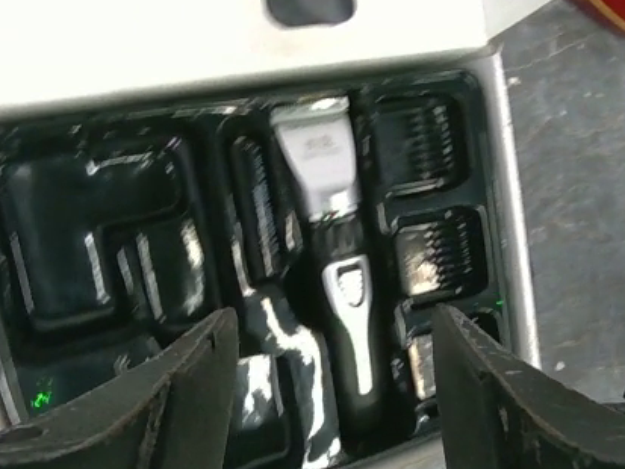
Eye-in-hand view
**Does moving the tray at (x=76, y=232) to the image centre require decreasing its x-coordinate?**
no

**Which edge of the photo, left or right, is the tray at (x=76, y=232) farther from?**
right

